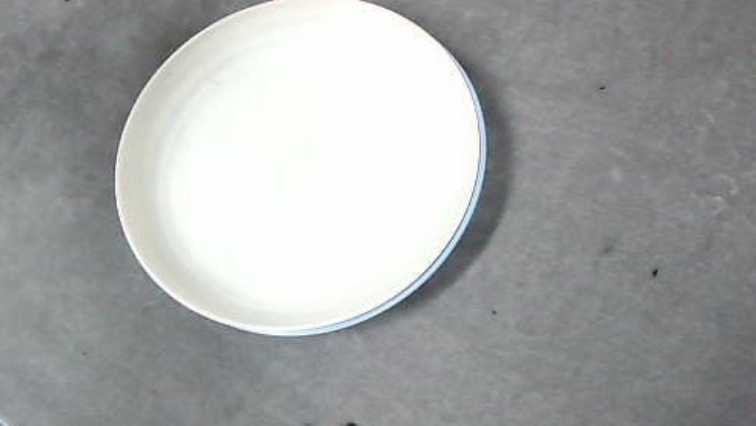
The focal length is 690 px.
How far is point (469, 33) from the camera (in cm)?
41.4
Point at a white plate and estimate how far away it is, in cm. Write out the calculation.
Position in the image: (301, 162)
Opposite edges: (183, 302), (418, 27)
Size in pixels = √((418 − 183)² + (302 − 27)²) = 362 px
Actual size ≈ 20.0 cm
Depth = focal length × actual size ÷ size in pixels = 690 × 20.0 ÷ 362 = 38.1 cm
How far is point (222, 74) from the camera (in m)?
0.434
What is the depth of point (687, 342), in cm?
32.8
